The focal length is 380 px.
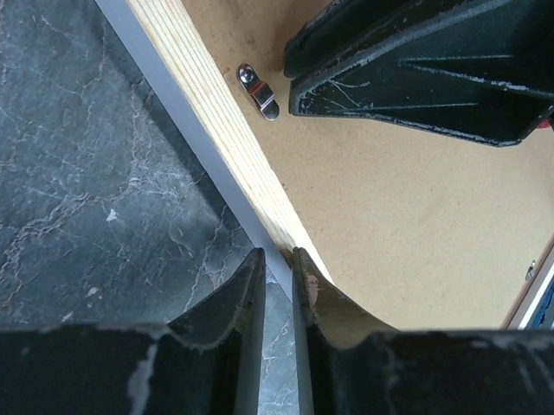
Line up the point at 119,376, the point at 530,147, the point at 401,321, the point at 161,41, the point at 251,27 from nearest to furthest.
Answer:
the point at 119,376
the point at 161,41
the point at 251,27
the point at 401,321
the point at 530,147

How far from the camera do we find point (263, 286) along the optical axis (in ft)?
0.430

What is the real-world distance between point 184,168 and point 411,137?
129 millimetres

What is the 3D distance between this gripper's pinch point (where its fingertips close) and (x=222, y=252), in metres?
0.023

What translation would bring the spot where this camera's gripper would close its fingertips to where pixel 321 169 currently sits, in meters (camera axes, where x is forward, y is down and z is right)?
(0.019, -0.036, 0.020)

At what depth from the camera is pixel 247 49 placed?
0.445 feet

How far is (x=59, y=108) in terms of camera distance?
110mm

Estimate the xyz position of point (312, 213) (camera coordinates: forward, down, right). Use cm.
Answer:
(16.9, 0.3, 1.6)

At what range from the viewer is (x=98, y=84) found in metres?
0.116

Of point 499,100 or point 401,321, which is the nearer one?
point 499,100

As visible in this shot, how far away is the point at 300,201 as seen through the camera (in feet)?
0.536

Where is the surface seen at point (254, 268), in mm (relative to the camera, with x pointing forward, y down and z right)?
(116, 19, -7)

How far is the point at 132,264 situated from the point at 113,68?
0.065 meters

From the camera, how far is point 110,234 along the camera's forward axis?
0.125 metres

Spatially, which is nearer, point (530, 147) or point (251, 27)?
point (251, 27)

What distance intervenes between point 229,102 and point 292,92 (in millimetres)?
21

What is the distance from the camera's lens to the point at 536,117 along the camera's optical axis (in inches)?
4.58

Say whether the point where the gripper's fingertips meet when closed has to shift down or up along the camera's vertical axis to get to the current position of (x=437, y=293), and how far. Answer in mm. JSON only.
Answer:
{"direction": "down", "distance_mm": 39}

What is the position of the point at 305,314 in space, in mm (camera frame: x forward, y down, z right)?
(84, 24, 6)

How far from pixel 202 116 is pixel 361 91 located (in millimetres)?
51

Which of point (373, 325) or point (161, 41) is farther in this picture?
point (161, 41)

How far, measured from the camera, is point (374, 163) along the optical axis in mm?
189

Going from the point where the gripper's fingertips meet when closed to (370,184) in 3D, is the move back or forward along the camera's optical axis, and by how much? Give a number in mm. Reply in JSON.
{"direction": "forward", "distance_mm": 40}

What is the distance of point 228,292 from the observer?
97 millimetres

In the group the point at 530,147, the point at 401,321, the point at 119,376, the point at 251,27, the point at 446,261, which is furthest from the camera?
the point at 530,147

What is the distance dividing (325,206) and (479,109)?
0.241ft

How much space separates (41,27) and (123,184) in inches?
1.96
